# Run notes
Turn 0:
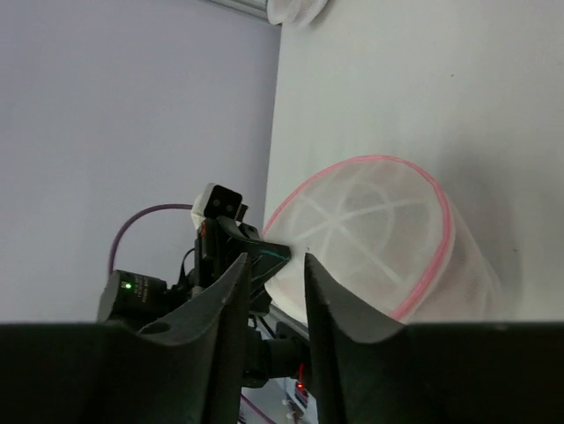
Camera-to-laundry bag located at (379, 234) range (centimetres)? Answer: 26.6 centimetres
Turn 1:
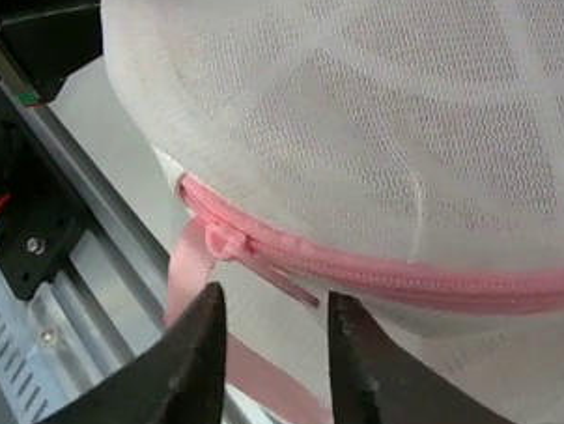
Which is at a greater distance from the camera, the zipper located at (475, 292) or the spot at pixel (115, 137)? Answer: the spot at pixel (115, 137)
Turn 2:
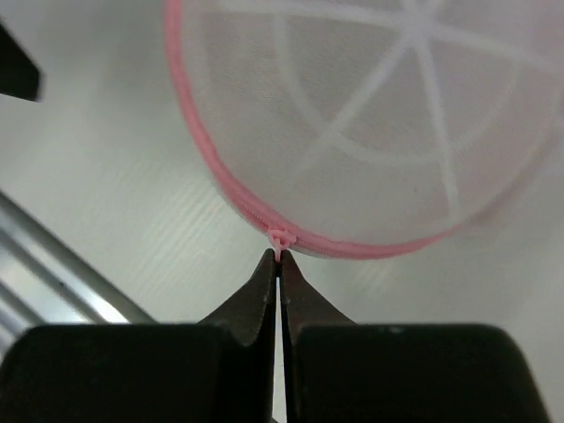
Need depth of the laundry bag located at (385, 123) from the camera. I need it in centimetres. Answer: 21.5 centimetres
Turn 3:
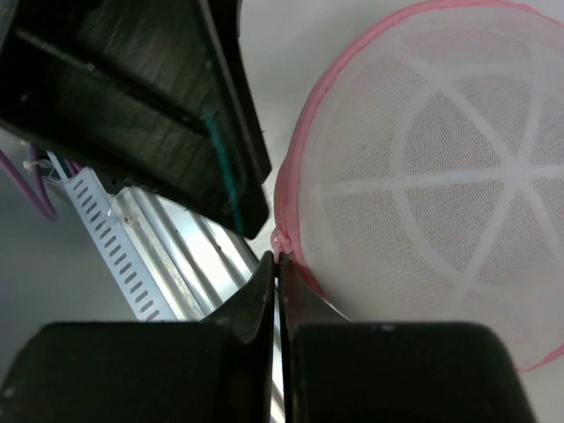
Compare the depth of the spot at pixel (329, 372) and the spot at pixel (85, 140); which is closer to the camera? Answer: the spot at pixel (329, 372)
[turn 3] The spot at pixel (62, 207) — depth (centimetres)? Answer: 37.3 centimetres
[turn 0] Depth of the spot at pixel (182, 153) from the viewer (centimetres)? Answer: 83.7 centimetres
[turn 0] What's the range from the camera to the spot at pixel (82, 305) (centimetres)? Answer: 75.4 centimetres
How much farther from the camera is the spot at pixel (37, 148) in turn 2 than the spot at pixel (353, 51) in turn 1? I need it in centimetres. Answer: 9.9 centimetres
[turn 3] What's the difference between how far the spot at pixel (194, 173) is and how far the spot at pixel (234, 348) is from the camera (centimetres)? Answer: 5.8 centimetres
